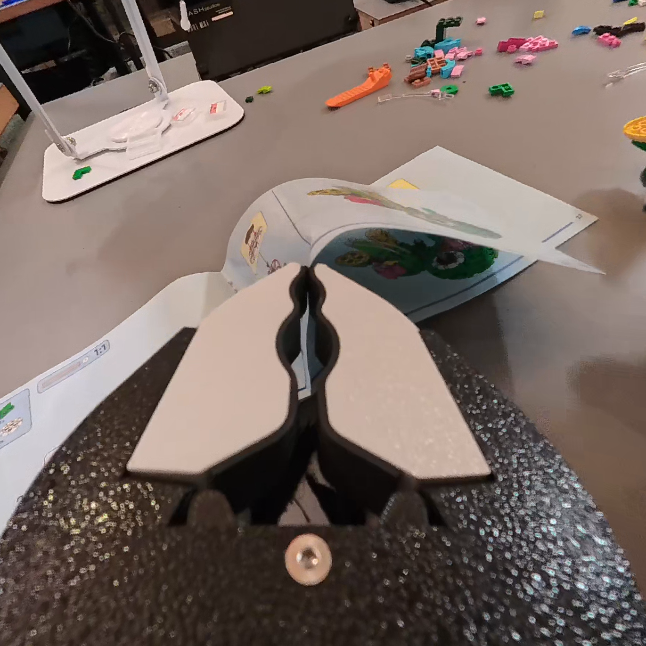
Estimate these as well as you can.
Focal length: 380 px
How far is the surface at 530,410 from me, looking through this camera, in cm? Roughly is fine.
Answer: 17
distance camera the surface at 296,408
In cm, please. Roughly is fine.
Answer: 8
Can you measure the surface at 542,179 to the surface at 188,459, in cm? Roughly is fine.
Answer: 27
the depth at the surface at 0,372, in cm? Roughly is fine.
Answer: 24
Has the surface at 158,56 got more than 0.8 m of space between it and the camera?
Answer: Yes
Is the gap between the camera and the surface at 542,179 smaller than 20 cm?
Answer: No
